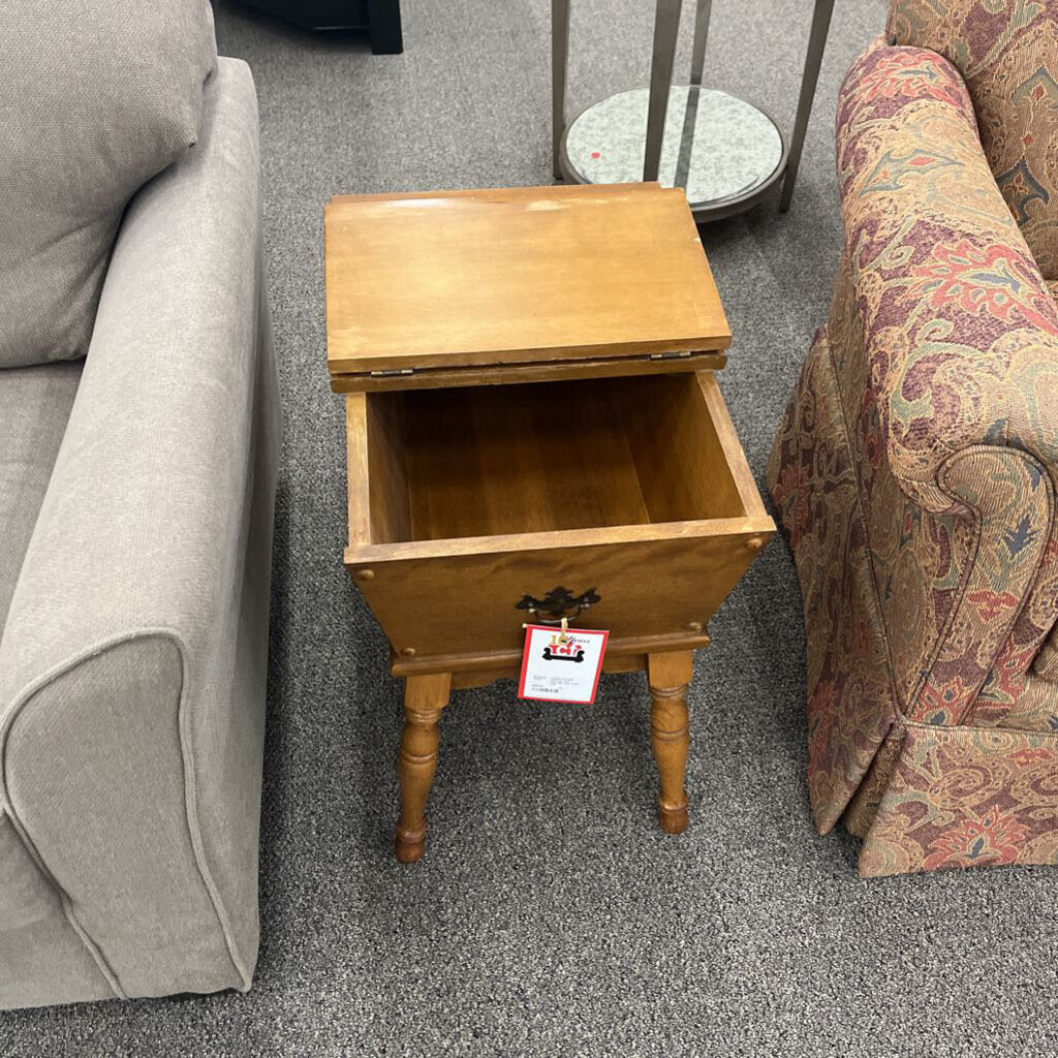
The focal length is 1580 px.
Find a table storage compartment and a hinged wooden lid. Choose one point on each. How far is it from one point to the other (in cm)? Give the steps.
Table storage compartment: at (546, 509), depth ≈ 174.6 cm
Hinged wooden lid: at (515, 282), depth ≈ 162.8 cm
Difference across the image ≈ 23.4 cm
Depth difference = 174.6 - 162.8 = 11.8 cm
Straight-line distance = sqrt(difference across the image^2 + depth difference^2) = sqrt(23.4^2 + 11.8^2) = 26.2 cm
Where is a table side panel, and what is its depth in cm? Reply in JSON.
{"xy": [507, 577], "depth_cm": 149.3}
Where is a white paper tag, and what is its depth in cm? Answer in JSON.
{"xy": [562, 663], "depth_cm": 159.8}
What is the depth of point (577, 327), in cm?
158.8
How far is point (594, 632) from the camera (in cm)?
157.2
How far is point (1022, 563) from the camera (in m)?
1.488
